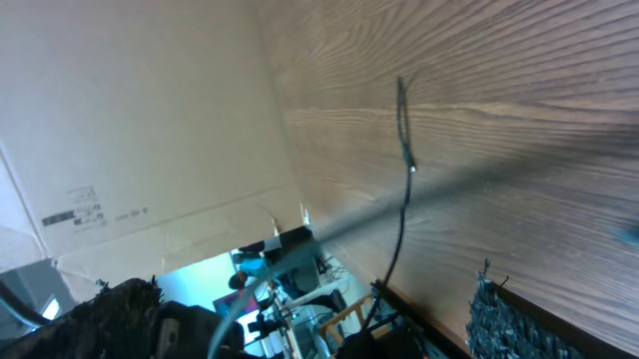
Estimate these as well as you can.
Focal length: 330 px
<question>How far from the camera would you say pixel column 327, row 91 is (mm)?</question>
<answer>627 mm.</answer>
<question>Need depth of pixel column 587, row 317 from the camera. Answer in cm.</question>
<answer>About 28.5 cm.</answer>
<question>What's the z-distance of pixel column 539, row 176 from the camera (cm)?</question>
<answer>It's roughly 28.5 cm from the lens.</answer>
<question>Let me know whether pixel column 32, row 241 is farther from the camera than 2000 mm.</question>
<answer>no</answer>
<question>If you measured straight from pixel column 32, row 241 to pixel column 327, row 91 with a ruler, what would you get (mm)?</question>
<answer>approx 781 mm</answer>
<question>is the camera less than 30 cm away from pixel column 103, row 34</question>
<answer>no</answer>
